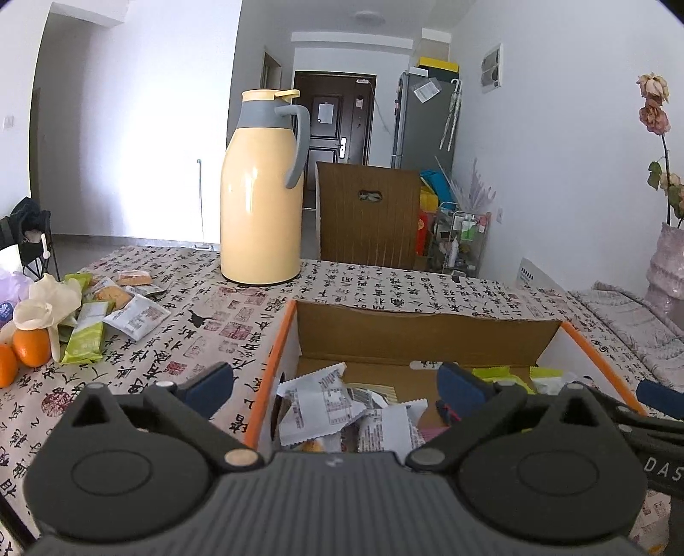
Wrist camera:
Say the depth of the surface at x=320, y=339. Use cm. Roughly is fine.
34 centimetres
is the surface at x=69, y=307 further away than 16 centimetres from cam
yes
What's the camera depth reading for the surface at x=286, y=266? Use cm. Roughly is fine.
52 centimetres
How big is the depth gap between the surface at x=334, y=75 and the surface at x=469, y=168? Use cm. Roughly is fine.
164 centimetres
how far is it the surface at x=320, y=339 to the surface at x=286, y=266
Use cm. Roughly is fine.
21 centimetres
